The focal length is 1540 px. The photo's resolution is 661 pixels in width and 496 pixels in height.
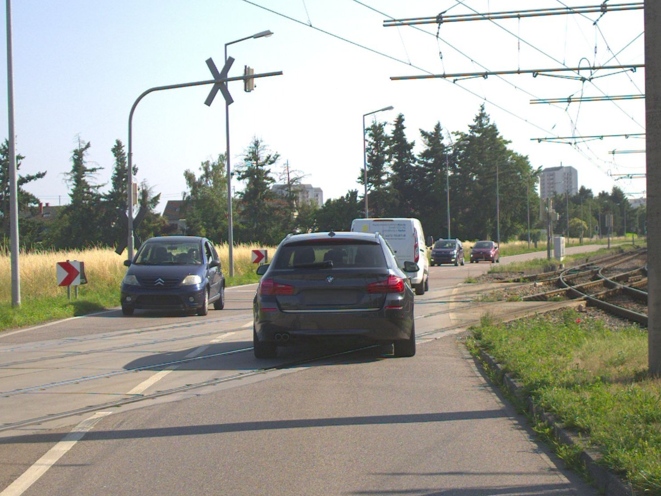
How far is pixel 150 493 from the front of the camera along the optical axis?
8578 mm

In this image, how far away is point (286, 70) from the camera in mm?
38126

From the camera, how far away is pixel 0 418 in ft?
39.4

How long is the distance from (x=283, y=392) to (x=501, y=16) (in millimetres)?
28942

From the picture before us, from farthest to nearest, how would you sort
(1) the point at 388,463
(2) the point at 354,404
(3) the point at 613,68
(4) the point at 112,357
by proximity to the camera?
(3) the point at 613,68, (4) the point at 112,357, (2) the point at 354,404, (1) the point at 388,463

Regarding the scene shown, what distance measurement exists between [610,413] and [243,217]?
43.4 m

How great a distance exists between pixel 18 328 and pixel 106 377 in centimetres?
866

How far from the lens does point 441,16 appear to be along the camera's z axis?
4156cm

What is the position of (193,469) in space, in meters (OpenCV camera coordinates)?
(-0.85, 1.36, 9.47)

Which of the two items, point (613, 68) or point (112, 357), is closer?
point (112, 357)

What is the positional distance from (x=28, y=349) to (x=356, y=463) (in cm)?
1147

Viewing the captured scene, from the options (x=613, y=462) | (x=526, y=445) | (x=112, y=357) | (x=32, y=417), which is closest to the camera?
(x=613, y=462)

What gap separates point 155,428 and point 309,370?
4838mm

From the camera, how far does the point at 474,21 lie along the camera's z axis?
135 feet

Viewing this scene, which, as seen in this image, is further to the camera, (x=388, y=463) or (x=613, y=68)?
(x=613, y=68)

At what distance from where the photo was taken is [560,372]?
1375cm

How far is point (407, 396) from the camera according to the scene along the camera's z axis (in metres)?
13.5

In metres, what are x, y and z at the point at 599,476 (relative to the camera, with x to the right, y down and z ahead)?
(1.60, 1.34, 9.17)

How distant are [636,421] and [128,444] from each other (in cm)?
342

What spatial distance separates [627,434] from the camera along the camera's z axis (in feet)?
32.2

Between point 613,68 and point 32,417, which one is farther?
point 613,68

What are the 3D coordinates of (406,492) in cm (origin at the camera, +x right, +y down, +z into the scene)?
(44, 139, 882)

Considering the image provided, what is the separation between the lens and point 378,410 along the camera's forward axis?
12.4 m
